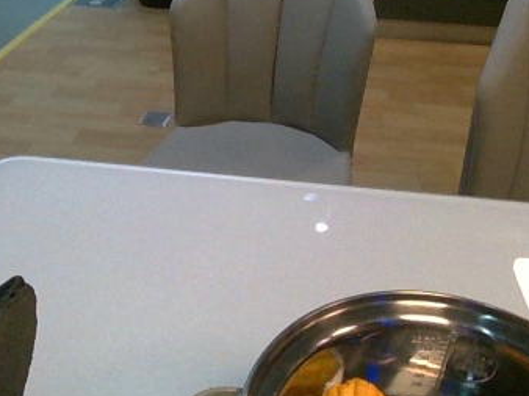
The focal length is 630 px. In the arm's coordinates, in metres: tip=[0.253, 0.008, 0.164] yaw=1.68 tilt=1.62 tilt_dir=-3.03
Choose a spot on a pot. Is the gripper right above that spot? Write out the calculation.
Pot: pixel (251, 392)
Spot straight below the gripper: below the picture
Error right in the picture ≈ 0.007 m
Error up in the picture ≈ 0.172 m
Picture right, in the arm's axes = (cos(yaw), sin(yaw)) = (cos(1.68), sin(1.68)) = (-0.109, 0.994)
Picture up, in the arm's axes = (-sin(yaw), cos(yaw)) = (-0.994, -0.109)
Move = error right × picture right + error up × picture up = 0.007 × (-0.109, 0.994) + 0.172 × (-0.994, -0.109) = (-0.172, -0.012) m
New position = tip + move = (0.253, 0.008) + (-0.172, -0.012) = (0.081, -0.004) m
Distance to move = √((-0.172)² + (-0.012)²) = 0.172 m
Lined up (within 0.02 m)? 0.172 ≥ 0.02, so no
